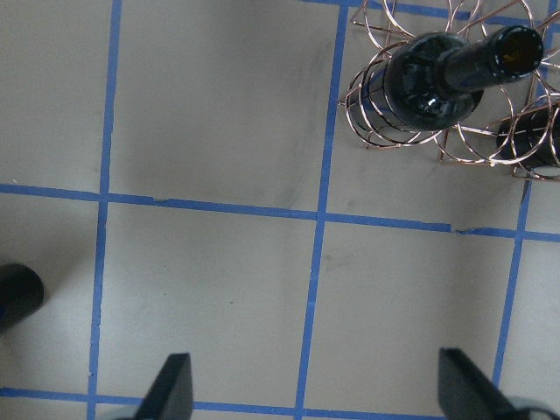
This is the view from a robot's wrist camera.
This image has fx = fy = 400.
Query: What is the lateral distance, with direction, from the gripper tips to the bottle at 424,89, in centimetres?
Result: right: 8.3 cm
Query: Please estimate how far the bottle at 424,89 lies ahead of the gripper tips along its pointing axis. [centimetres]
Result: 12.2 cm
Query: which way in the cam pic up or down so the jaws face the bottle at 424,89
Result: up
